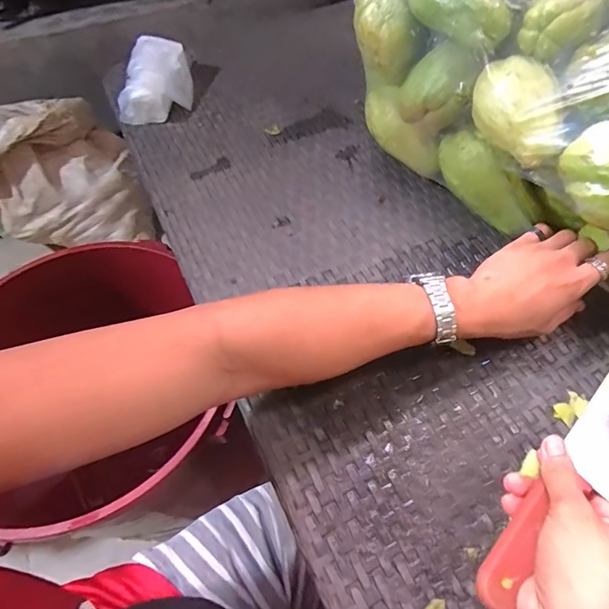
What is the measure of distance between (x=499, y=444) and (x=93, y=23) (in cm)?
153.7

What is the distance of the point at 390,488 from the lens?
1.209 ft

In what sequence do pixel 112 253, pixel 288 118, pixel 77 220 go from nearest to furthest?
1. pixel 288 118
2. pixel 112 253
3. pixel 77 220

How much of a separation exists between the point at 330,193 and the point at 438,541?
1.316 ft

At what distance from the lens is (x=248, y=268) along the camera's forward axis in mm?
506

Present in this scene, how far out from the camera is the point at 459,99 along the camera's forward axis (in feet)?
1.366

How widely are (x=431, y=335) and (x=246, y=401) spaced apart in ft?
0.583

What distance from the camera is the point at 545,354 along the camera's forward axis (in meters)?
0.418

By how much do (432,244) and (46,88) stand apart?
1365 mm

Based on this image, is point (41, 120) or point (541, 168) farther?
point (41, 120)

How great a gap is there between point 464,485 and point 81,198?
1238 mm

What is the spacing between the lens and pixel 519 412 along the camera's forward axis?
1.286 ft

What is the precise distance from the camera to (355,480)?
14.80 inches

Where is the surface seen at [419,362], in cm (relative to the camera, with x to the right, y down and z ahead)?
(11.7, 5.8, 42.9)

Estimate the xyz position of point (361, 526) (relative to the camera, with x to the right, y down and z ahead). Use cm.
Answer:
(4.8, 18.2, 35.7)

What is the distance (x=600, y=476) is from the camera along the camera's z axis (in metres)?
0.307

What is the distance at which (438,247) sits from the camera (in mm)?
503

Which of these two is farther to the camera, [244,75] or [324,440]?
[244,75]

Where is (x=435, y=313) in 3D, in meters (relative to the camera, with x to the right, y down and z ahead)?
(0.114, 0.007, 0.367)

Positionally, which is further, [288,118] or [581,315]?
[288,118]

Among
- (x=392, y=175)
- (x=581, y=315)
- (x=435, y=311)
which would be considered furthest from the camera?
(x=392, y=175)

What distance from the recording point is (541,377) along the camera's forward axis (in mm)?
407

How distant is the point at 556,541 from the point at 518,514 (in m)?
0.051
